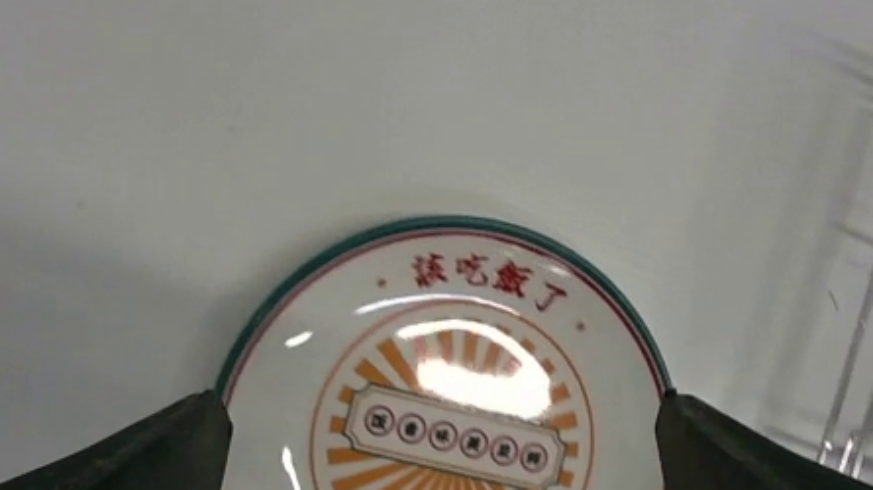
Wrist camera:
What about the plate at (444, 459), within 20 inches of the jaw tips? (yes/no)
Yes.
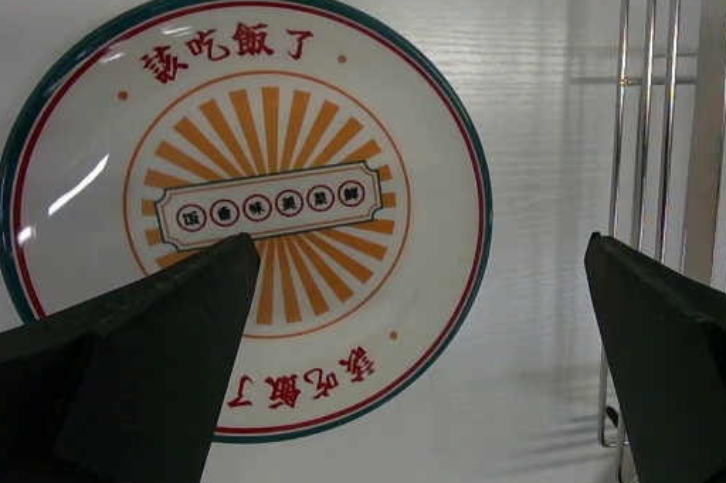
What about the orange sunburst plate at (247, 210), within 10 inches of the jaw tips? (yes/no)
Yes.
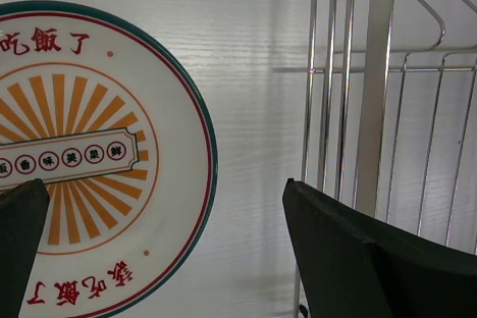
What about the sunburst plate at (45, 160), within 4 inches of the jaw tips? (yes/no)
No.
